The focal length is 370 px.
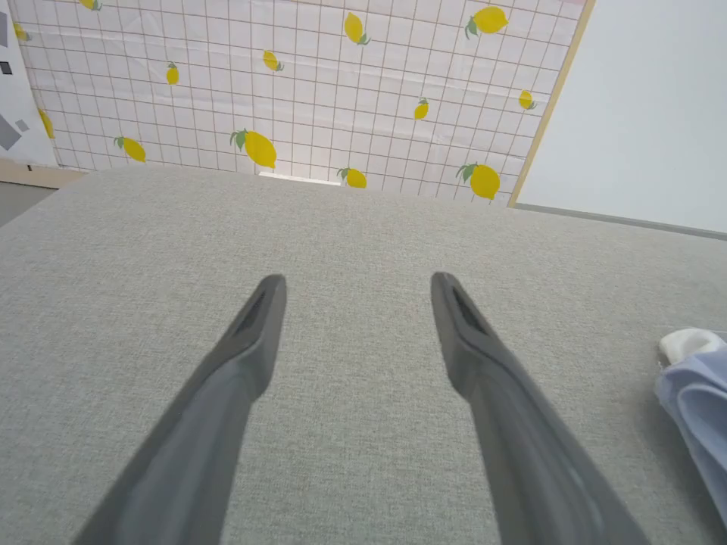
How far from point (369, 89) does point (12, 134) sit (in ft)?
3.19

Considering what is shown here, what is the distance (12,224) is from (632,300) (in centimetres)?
58.9

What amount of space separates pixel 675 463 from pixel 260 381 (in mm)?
260

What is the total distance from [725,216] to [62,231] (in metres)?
1.73

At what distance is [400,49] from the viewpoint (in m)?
0.79

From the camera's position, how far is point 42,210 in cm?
35.1

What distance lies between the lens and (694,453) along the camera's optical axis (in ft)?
0.67

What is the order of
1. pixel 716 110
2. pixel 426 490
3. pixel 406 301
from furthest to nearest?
pixel 716 110, pixel 406 301, pixel 426 490

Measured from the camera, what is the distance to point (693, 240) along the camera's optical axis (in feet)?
1.63

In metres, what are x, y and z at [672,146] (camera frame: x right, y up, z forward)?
(0.899, 0.368, 1.074)

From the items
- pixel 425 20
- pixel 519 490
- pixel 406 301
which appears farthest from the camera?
pixel 425 20

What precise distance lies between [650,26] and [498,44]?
44.5 centimetres

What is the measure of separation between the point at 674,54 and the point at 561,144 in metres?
0.33

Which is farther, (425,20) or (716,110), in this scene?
(716,110)

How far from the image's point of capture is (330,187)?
0.46m

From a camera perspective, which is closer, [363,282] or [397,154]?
[363,282]

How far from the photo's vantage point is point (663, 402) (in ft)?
0.73

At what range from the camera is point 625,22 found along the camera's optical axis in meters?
0.88

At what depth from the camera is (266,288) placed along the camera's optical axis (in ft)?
0.33

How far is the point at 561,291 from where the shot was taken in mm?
329

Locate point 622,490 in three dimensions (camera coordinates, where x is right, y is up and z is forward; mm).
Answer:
(140, -118, 203)

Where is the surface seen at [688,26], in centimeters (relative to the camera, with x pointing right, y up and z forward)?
(80.8, 61.1, 88.5)
